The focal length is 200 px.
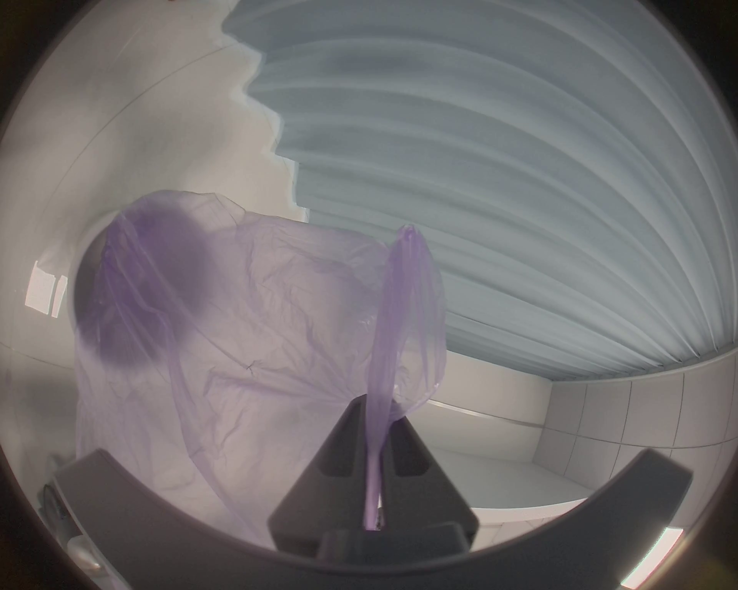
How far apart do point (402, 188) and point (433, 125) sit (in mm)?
235

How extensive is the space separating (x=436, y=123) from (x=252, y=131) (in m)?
0.499

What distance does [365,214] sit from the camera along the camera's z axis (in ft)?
2.181

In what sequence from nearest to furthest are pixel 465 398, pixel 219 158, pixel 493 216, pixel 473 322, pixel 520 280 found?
pixel 219 158 → pixel 493 216 → pixel 520 280 → pixel 473 322 → pixel 465 398

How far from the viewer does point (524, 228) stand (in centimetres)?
52.2

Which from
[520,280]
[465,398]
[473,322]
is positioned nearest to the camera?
[520,280]

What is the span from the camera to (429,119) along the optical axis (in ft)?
1.130

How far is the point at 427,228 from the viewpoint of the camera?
2.060 feet

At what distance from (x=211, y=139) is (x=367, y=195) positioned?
0.490 metres

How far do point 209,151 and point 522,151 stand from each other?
731 millimetres

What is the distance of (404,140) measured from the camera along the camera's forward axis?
1.399ft

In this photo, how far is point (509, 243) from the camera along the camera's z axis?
563 mm

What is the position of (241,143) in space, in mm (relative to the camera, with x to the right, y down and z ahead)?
(-352, -422, 408)

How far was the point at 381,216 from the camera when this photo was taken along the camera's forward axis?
654 millimetres

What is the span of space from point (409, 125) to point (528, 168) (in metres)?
0.319

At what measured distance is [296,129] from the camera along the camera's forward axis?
472 mm

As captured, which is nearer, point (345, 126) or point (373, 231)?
point (345, 126)

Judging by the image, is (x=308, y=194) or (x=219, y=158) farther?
(x=308, y=194)

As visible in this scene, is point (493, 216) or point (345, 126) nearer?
point (345, 126)

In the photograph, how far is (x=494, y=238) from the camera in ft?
1.886

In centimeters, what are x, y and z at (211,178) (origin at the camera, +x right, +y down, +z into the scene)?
(-39.8, -30.0, 37.9)

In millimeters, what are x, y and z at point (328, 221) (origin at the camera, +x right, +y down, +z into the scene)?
(-174, -321, 830)

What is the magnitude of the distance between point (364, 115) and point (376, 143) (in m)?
0.082
